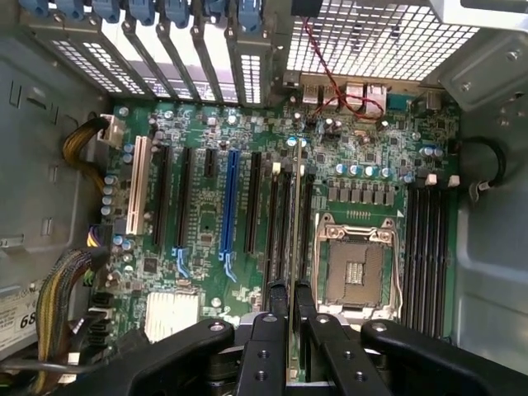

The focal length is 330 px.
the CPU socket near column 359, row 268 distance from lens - 29 cm
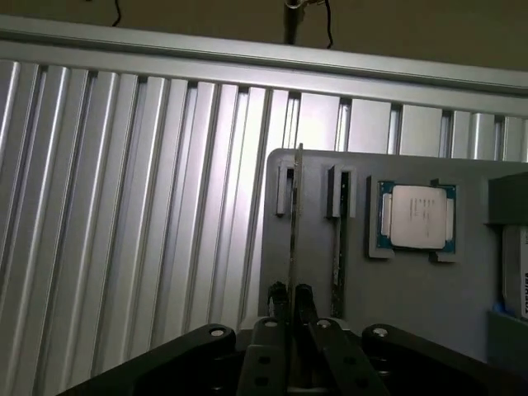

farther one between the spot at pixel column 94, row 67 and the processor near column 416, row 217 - the spot at pixel column 94, row 67
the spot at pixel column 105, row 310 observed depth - 24 cm
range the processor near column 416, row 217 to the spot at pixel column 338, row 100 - 11 cm
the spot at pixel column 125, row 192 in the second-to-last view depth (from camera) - 29 cm
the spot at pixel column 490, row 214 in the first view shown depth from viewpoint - 26 cm
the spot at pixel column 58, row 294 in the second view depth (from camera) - 24 cm
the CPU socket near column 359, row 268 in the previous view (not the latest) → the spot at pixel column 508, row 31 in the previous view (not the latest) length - 20 cm
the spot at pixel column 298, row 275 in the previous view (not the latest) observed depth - 29 cm
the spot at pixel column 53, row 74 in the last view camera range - 25 cm
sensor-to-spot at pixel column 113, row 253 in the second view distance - 24 cm
